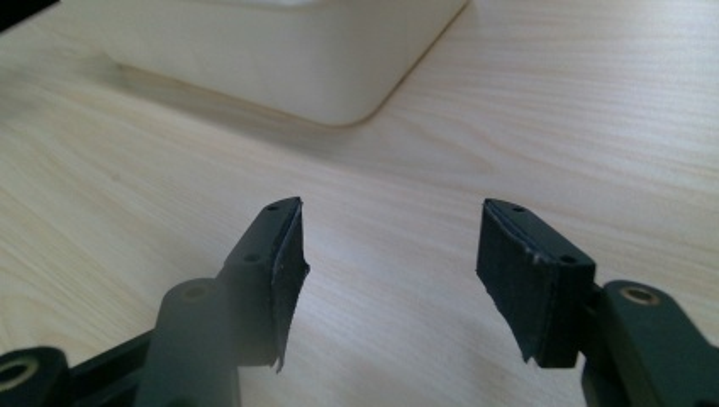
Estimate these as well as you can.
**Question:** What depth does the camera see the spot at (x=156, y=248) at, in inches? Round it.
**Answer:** 7in

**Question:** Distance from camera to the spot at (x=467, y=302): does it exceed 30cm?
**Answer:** nope

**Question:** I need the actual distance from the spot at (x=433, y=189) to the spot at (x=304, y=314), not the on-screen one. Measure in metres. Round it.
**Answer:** 0.08m

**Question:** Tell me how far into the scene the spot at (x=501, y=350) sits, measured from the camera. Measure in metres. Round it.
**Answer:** 0.13m

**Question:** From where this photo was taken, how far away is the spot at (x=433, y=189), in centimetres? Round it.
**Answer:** 18cm

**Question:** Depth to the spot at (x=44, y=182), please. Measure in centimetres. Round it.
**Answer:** 25cm

